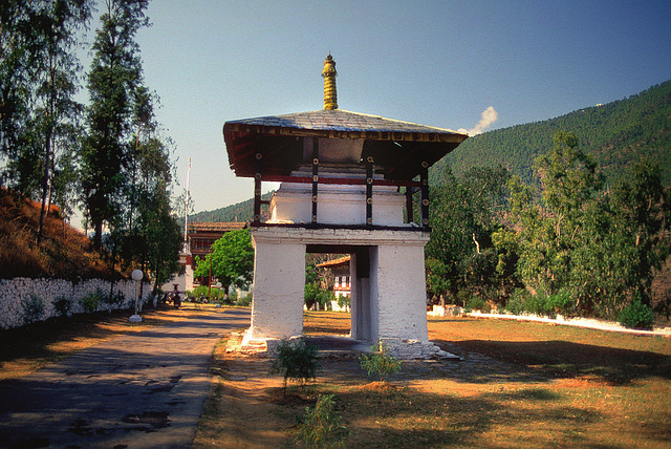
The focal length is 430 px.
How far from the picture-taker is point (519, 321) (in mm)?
28641

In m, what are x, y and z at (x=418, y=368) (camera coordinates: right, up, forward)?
(1.88, -3.26, 9.70)

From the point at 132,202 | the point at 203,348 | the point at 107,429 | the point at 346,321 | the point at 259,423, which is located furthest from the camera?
the point at 346,321

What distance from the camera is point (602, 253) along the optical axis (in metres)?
24.5

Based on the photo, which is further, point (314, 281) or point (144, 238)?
point (314, 281)

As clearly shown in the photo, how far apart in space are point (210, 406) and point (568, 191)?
29.6 meters

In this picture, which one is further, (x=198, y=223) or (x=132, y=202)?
(x=198, y=223)

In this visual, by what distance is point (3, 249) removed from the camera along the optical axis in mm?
13180

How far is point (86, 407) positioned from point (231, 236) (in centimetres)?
3813

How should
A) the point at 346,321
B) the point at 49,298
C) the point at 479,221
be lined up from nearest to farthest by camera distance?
the point at 49,298 → the point at 346,321 → the point at 479,221

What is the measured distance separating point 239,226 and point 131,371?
56.1m

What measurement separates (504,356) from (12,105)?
1504cm

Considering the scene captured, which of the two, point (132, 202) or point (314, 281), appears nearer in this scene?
point (132, 202)

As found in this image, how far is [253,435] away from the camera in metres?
5.12

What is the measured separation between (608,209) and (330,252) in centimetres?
2155

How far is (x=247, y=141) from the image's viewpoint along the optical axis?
437 inches

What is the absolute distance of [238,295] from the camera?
169ft

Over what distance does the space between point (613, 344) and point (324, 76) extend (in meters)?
14.6

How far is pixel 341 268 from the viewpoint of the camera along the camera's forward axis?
53.2 m

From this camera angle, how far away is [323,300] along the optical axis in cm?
4741

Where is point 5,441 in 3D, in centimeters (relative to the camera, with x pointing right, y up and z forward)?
(-319, -209, 414)

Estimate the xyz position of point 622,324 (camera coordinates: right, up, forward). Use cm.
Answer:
(1407, -491, 2105)

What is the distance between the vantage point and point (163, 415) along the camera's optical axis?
5367mm
